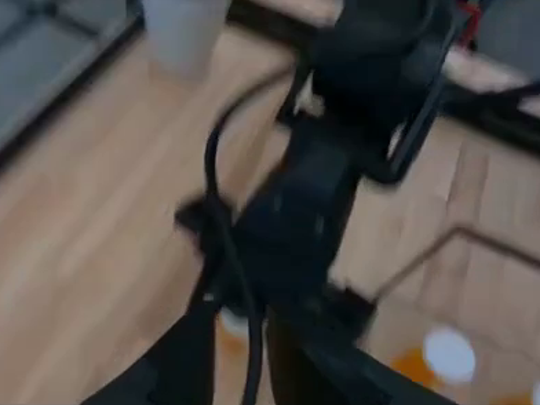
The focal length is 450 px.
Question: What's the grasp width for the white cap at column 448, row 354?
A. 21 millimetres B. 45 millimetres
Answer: B. 45 millimetres

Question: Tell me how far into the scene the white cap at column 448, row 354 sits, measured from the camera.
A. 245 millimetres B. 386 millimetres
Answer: B. 386 millimetres

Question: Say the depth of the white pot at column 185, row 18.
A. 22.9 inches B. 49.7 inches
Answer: A. 22.9 inches

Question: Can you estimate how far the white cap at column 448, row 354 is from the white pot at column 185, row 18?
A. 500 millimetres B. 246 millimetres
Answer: A. 500 millimetres

